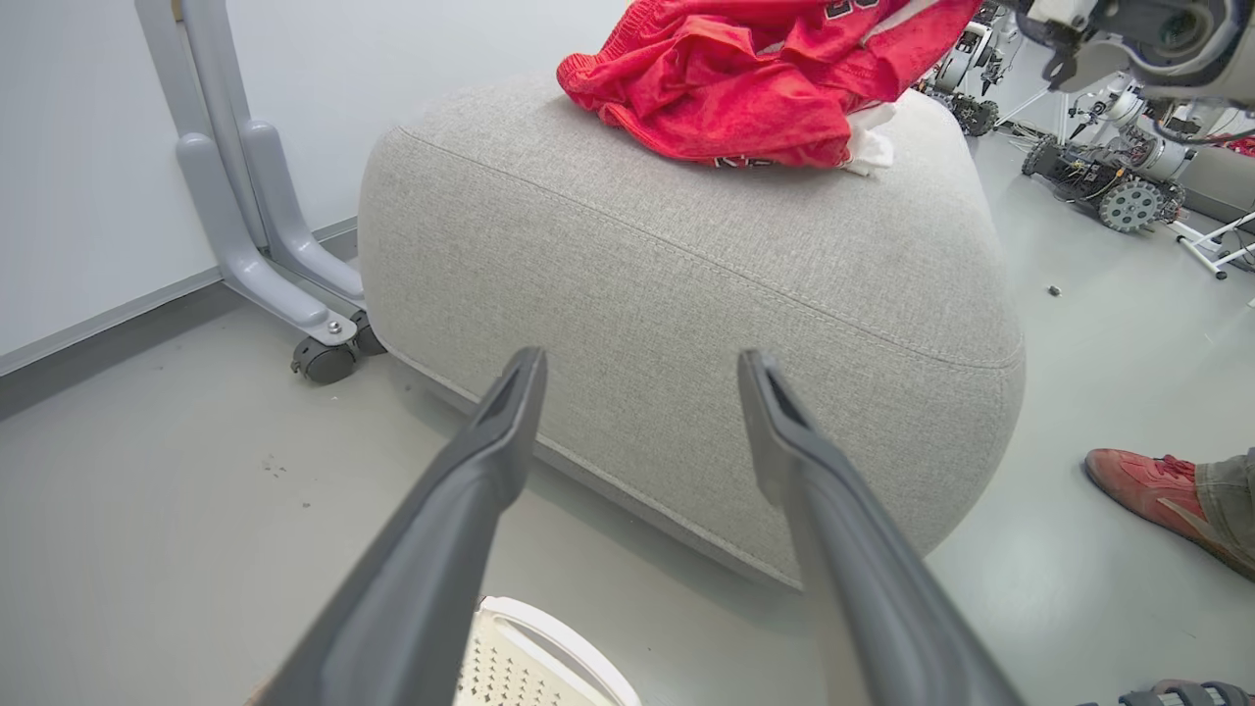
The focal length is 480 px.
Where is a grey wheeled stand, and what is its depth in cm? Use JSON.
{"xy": [255, 226], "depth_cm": 57.3}
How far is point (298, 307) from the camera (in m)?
0.547
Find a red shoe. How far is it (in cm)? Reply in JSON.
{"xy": [1148, 490], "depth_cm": 62.5}
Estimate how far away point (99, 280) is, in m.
0.461
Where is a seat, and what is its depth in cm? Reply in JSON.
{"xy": [687, 255], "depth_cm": 30.7}
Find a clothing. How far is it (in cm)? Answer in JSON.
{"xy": [744, 77], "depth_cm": 31.7}
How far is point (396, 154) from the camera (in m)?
0.378
